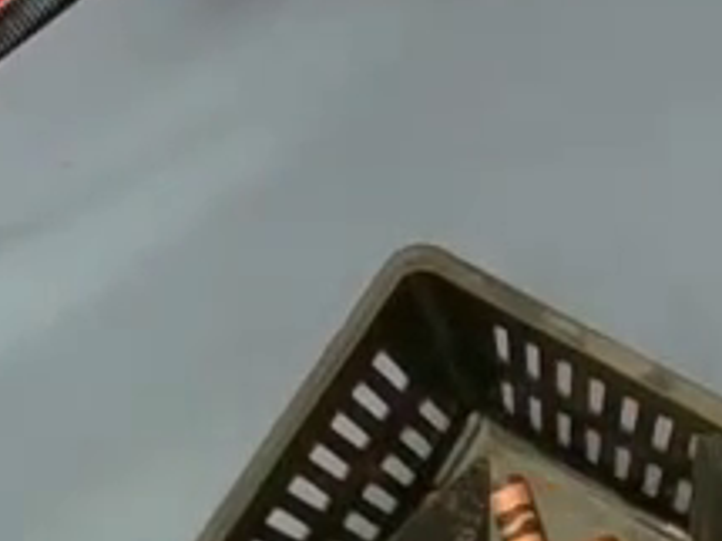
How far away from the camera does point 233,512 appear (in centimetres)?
19.1

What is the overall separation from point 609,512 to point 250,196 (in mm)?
120

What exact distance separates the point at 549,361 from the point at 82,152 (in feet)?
0.51

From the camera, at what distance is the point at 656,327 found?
0.786ft

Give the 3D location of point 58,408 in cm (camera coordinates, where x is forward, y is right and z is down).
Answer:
(27.2, -7.3, 3.4)

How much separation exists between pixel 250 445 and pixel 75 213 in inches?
3.27

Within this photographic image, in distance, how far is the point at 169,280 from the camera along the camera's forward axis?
0.28m

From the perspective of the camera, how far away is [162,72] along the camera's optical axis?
0.996ft

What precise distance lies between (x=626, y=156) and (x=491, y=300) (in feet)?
0.27

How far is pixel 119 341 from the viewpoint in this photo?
27.5 cm

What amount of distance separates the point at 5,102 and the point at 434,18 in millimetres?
122

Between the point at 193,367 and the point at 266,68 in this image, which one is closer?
the point at 193,367

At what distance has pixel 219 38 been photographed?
0.995 ft

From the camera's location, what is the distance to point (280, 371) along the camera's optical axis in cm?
26.0

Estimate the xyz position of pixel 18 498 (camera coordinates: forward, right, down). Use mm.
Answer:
(265, -81, 54)

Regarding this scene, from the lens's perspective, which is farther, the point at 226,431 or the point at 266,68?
the point at 266,68

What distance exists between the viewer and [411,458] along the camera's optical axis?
0.23 metres

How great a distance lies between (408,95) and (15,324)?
11.5 centimetres

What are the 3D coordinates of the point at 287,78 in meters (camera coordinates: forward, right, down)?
(0.292, -0.019, -0.050)

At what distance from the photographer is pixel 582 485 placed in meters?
0.23
